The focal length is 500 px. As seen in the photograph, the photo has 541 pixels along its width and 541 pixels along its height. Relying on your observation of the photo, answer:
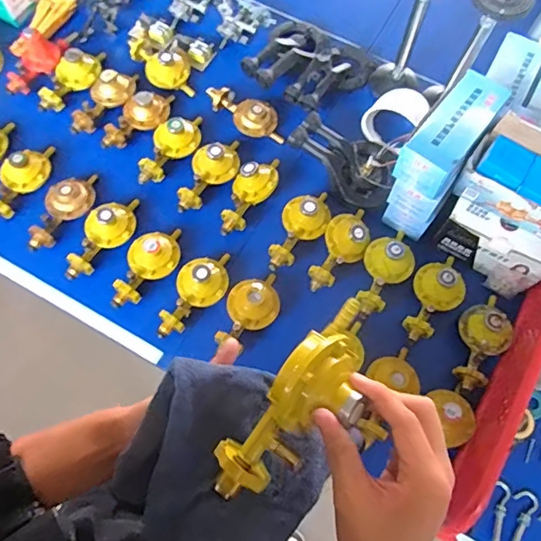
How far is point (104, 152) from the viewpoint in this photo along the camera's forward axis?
958mm

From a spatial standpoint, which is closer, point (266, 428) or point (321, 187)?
point (266, 428)

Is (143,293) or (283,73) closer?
(143,293)

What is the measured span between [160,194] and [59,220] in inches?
7.17

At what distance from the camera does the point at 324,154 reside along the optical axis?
2.983 ft

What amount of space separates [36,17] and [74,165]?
0.38m

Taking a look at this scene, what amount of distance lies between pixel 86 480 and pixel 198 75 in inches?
33.37

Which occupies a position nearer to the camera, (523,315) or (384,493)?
(384,493)

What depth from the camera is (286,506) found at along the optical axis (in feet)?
1.30

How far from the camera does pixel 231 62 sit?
3.493 ft

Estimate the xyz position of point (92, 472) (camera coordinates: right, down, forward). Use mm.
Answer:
(-152, 172, 425)

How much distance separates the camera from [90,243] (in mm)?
849

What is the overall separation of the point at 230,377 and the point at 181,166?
621mm

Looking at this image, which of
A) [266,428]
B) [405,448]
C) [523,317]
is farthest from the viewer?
[523,317]

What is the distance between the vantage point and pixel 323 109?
102.7 centimetres

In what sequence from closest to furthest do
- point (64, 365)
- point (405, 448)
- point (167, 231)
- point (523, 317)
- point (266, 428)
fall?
point (405, 448) → point (266, 428) → point (523, 317) → point (167, 231) → point (64, 365)

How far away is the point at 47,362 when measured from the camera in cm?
193.4

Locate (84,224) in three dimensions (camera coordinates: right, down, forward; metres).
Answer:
(-0.332, -0.082, 0.891)

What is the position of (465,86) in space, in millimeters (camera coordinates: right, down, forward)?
(296, -279, 758)

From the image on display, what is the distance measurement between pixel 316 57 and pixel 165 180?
1.277 ft

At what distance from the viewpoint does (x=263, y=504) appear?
0.40m

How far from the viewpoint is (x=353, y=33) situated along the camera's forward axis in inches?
49.24

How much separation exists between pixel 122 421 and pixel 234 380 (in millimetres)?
113
